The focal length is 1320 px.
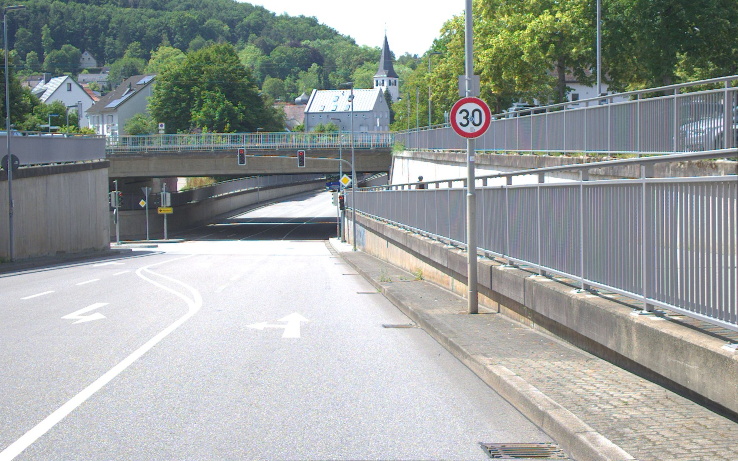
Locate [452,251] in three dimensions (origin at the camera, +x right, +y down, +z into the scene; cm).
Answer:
(169, 50, 2575)

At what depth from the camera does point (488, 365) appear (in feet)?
42.0

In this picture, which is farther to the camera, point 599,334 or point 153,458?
point 599,334

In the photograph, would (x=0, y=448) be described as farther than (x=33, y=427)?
No

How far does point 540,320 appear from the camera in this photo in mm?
16102

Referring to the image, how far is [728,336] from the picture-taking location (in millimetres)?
9543

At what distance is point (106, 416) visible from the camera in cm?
1006

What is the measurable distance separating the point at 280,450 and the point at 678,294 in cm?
353

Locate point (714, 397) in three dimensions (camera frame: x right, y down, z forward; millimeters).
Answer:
(2326, 1138, 8809)

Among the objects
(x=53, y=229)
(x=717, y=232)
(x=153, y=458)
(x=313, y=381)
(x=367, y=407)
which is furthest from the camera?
(x=53, y=229)

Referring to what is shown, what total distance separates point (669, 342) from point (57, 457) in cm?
461

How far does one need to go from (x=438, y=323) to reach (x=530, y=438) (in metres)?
9.30

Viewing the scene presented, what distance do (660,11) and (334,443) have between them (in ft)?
80.0

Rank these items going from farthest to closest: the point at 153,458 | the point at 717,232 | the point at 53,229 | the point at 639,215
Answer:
the point at 53,229
the point at 639,215
the point at 717,232
the point at 153,458

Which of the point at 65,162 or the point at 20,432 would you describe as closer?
the point at 20,432

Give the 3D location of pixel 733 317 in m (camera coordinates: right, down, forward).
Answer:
(2.49, 0.62, 8.96)

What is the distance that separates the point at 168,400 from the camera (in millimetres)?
11076

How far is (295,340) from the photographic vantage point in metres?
16.6

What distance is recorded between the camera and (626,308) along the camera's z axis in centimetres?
1202

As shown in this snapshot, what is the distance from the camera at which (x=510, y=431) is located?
9403 mm

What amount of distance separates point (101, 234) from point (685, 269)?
5231cm

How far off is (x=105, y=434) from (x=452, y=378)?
171 inches

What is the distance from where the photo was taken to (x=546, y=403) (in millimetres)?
9867
